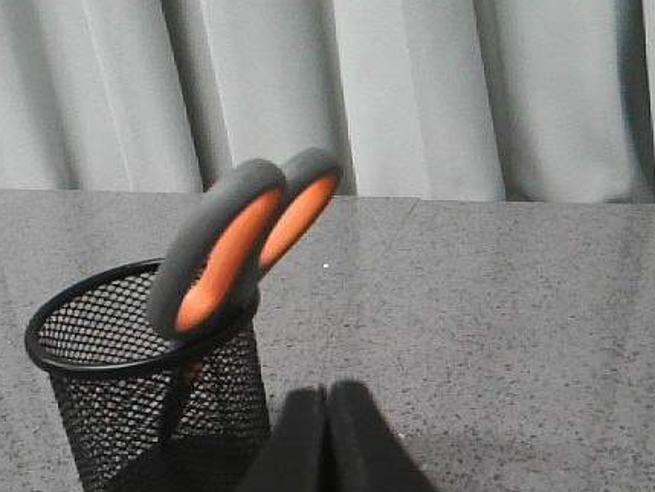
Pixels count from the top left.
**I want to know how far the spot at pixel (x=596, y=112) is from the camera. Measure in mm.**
605

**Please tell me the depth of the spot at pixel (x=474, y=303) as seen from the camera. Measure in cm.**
46.1

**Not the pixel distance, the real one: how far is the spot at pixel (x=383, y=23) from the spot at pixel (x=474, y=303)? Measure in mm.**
255

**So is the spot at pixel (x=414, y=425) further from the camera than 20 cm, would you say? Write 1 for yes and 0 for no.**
1

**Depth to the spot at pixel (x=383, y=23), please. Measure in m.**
0.595

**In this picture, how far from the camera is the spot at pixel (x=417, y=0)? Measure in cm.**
57.5

